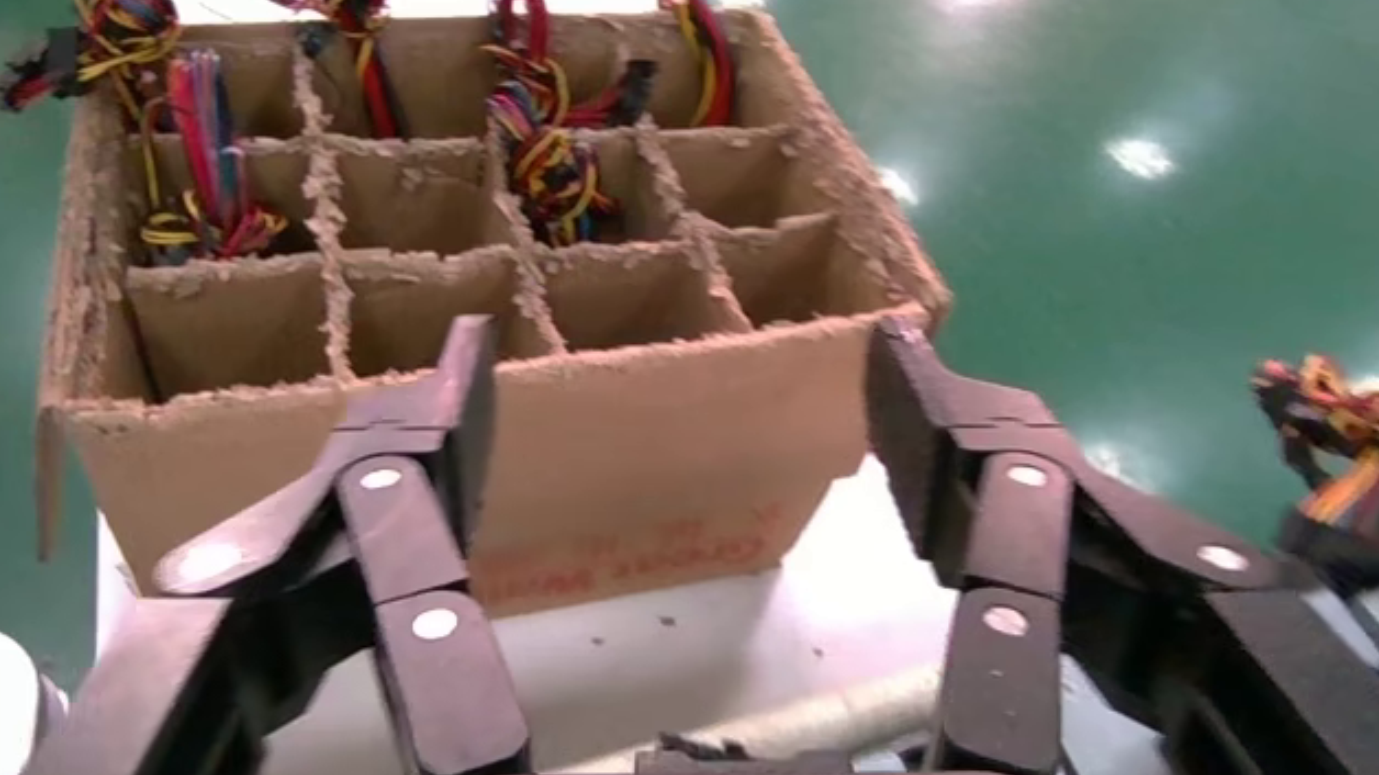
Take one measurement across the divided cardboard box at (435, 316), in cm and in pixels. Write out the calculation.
True size ~ 39.7 cm
Opposite edges: (49, 326), (947, 303)
Apparent size = sqrt((947 - 49)**2 + (326 - 303)**2) = 898 px
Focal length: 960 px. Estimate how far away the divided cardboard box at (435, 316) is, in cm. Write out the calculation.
Distance from the camera = focal length * true size / apparent size = 960 * 39.7 / 898 = 42.4 cm
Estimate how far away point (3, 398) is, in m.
1.460
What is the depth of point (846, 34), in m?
2.433
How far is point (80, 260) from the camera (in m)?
0.406
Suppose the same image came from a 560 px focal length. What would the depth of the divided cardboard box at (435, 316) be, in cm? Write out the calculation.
Distance from the camera = focal length * true size / apparent size = 560 * 39.7 / 898 = 24.8 cm
